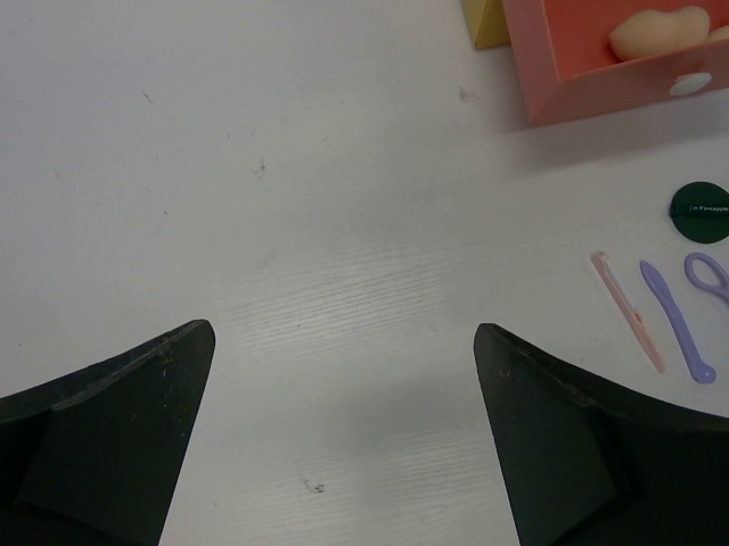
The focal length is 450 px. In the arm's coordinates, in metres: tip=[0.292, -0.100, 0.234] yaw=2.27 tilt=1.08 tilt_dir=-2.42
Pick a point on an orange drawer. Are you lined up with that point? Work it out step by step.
Orange drawer: at (573, 79)
Going straight down, the gripper lands at: (362, 352)
Error right in the picture: about 0.125 m
Error up in the picture: about 0.151 m
Picture right, in the arm's axes = (cos(yaw), sin(yaw)) = (cos(2.27), sin(2.27)) = (-0.644, 0.765)
Picture up, in the arm's axes = (-sin(yaw), cos(yaw)) = (-0.765, -0.644)
Move = error right * picture right + error up * picture up = 0.125 * (-0.644, 0.765) + 0.151 * (-0.765, -0.644) = (-0.196, -0.002) m
New position = tip + move = (0.292, -0.100) + (-0.196, -0.002) = (0.096, -0.102) m
Distance to move = sqrt((-0.196)^2 + (-0.002)^2) = 0.196 m
Lined up (within 0.02 m)? 0.196 >= 0.02, so no
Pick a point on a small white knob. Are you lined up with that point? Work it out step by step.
Small white knob: at (687, 84)
Going straight down, the gripper lands at: (362, 352)
Error right in the picture: about 0.207 m
Error up in the picture: about 0.163 m
Picture right, in the arm's axes = (cos(yaw), sin(yaw)) = (cos(2.27), sin(2.27)) = (-0.644, 0.765)
Picture up, in the arm's axes = (-sin(yaw), cos(yaw)) = (-0.765, -0.644)
Move = error right * picture right + error up * picture up = 0.207 * (-0.644, 0.765) + 0.163 * (-0.765, -0.644) = (-0.258, 0.053) m
New position = tip + move = (0.292, -0.100) + (-0.258, 0.053) = (0.034, -0.047) m
Distance to move = sqrt((-0.258)^2 + 0.053^2) = 0.263 m
Lined up (within 0.02 m)? 0.263 >= 0.02, so no
